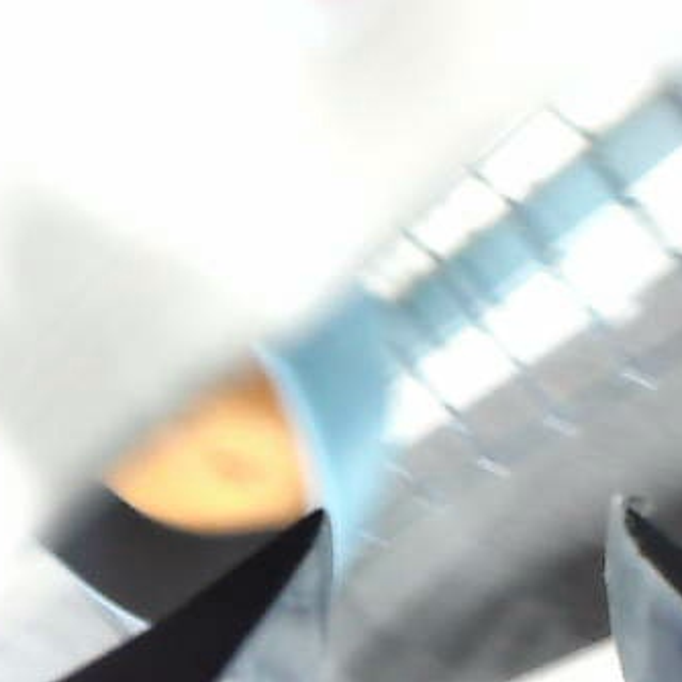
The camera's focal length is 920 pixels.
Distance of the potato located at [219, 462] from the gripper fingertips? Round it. About 0.08 metres straight-line.
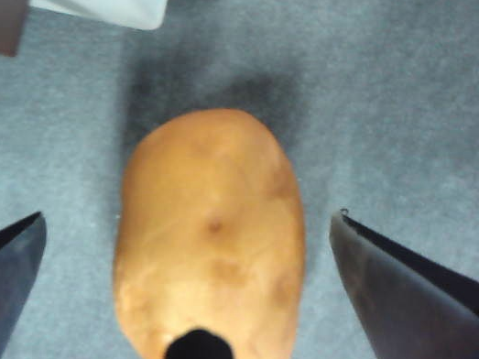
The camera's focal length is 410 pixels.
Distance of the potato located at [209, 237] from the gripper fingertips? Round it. About 0.03 metres straight-line.
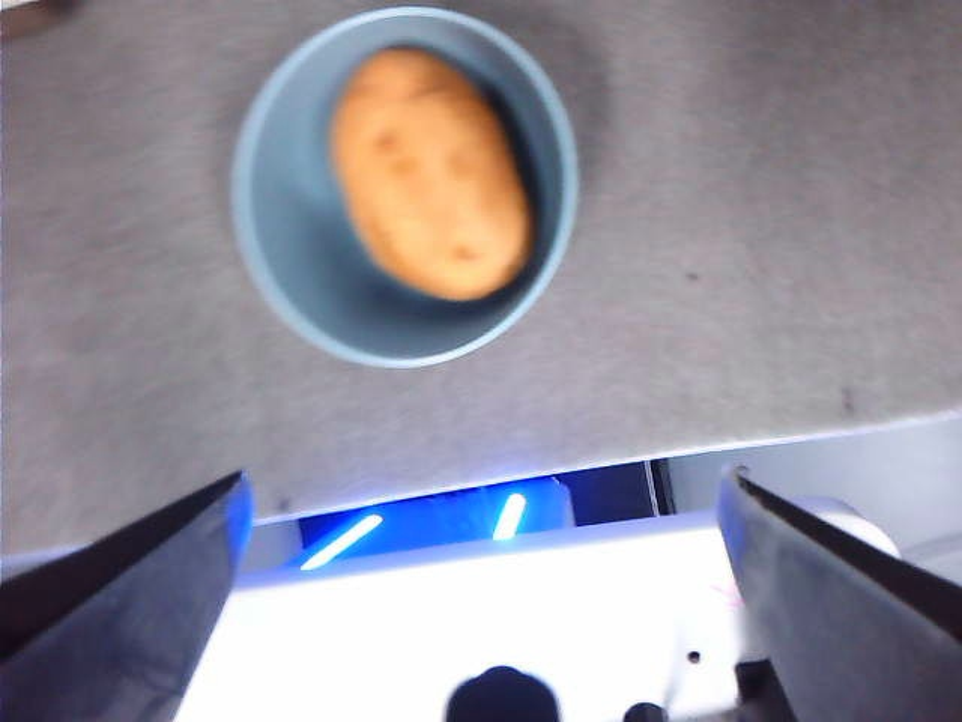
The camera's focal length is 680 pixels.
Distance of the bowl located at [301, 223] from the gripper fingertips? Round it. About 0.17 metres straight-line.
